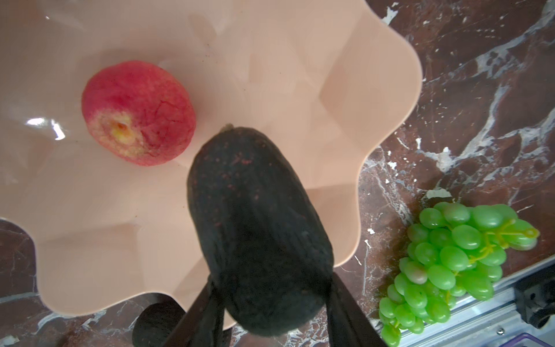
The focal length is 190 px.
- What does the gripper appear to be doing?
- It seems to be putting a dark green, oval fruit or vegetable into a pale bowl or taking it out.
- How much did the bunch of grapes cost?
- Can't tell from the photo
- Which is farther away in this picture, the fruit bowl at column 315, row 99 or the red fruit at column 138, row 113?
- the fruit bowl
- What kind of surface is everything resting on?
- A dark brown marble-patterned surface
